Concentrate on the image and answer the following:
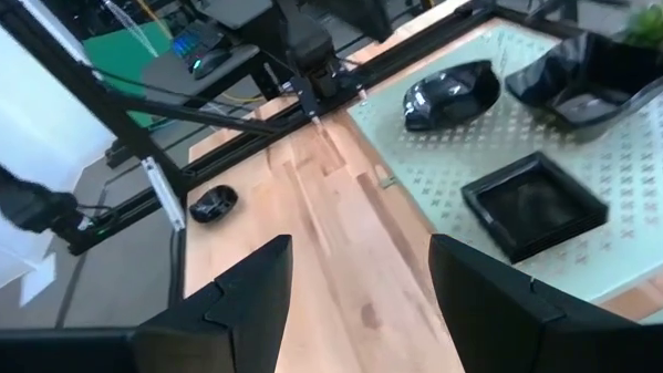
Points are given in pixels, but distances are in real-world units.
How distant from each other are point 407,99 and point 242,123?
1.412 ft

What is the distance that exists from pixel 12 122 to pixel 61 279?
150.5 centimetres

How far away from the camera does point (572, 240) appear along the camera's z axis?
0.230 meters

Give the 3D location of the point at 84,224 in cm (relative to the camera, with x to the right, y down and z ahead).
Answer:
(-52.8, 8.1, 76.1)

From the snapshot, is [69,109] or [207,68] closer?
[207,68]

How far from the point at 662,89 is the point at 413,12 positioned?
2.946 m

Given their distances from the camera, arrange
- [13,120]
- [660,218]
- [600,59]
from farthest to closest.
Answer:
[13,120] → [600,59] → [660,218]

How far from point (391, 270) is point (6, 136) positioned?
143.60 inches

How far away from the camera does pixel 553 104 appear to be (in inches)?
11.60

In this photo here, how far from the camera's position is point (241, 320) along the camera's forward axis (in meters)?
0.063

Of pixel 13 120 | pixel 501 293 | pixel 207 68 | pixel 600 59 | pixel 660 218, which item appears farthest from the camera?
pixel 13 120

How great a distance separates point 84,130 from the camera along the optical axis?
3304mm

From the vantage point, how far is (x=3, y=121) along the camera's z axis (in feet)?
9.335

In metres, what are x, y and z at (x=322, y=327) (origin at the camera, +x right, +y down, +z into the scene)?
(-0.010, 0.163, 0.415)

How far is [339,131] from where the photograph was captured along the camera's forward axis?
673 mm

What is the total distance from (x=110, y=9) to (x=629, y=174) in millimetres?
3906

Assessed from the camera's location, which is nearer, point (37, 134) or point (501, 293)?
point (501, 293)

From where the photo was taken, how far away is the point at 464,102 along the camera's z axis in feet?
1.078

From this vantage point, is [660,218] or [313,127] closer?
[660,218]

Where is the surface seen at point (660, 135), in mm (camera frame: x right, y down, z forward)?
(235, -36, 254)

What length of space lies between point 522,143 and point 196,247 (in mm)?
521

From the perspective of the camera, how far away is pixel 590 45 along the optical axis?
0.967 feet

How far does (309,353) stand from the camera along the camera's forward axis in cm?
39.9
